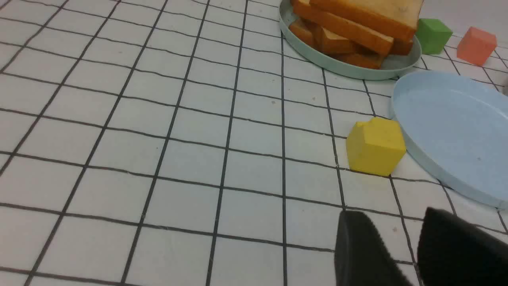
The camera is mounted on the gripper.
- Seen from the camera, does reaching the toast at (x=389, y=16) from its left put the hand between the pink block at (x=477, y=46) and the toast at (x=389, y=16)?
- No
- If a scanner read the photo column by column starting from the left, which would it reach first: the pink block at (x=477, y=46) or the toast at (x=389, y=16)?
- The toast
- Suppose the planner mirrors the frame horizontally. Which side, left or right, holds the plate at (x=449, y=110)?
- Left
